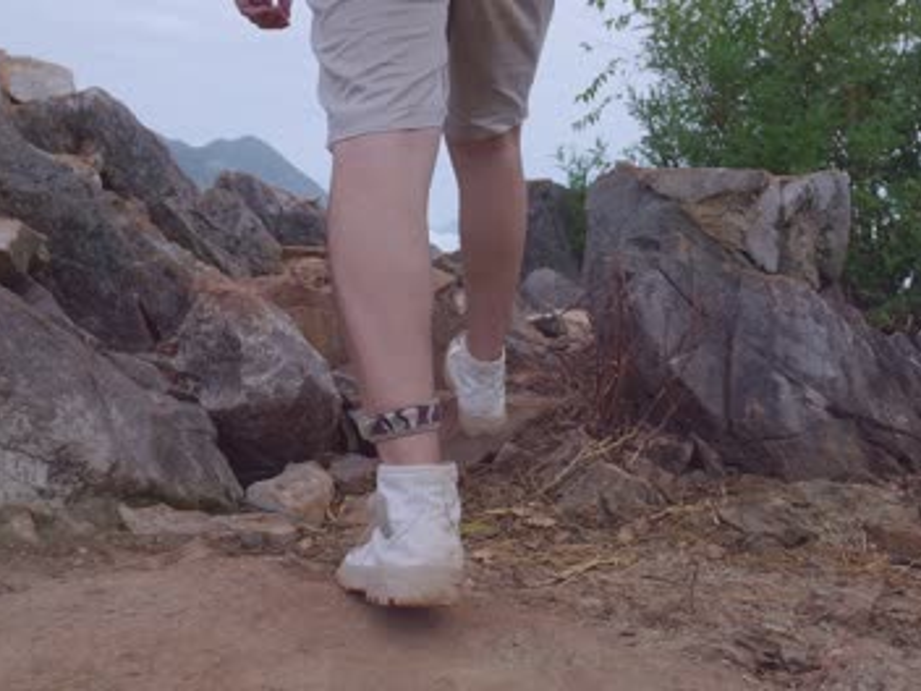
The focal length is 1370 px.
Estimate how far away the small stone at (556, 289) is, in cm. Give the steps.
Opposite edges: (520, 289), (582, 289)
Actual span ≈ 31.3 cm
Span in pixels = 582 - 520 = 62 px
Depth = focal length × actual span / span in pixels = 1370 × 31.3 / 62 = 691.6 cm
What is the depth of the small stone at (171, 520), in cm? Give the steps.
Opposite edges: (118, 517), (214, 517)
Actual span ≈ 18.9 cm
Span in pixels = 214 - 118 = 96 px
Depth = focal length × actual span / span in pixels = 1370 × 18.9 / 96 = 269.7 cm
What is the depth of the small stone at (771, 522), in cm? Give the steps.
Opposite edges: (720, 522), (810, 522)
Actual span ≈ 19.2 cm
Span in pixels = 810 - 720 = 90 px
Depth = focal length × actual span / span in pixels = 1370 × 19.2 / 90 = 292.3 cm
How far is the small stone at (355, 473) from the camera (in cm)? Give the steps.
Opposite edges: (327, 470), (375, 470)
Actual span ≈ 11.5 cm
Span in pixels = 375 - 327 = 48 px
Depth = focal length × actual span / span in pixels = 1370 × 11.5 / 48 = 328.2 cm
